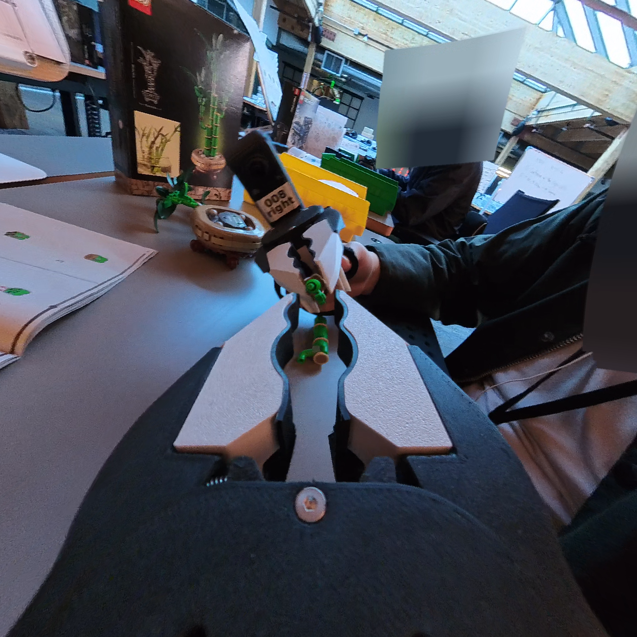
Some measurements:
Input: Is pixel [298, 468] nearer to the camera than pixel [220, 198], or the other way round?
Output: pixel [298, 468]
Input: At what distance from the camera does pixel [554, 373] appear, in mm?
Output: 287
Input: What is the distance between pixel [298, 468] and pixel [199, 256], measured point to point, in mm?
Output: 302
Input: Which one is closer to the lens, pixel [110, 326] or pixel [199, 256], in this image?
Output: pixel [110, 326]
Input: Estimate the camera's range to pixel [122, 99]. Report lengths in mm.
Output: 371
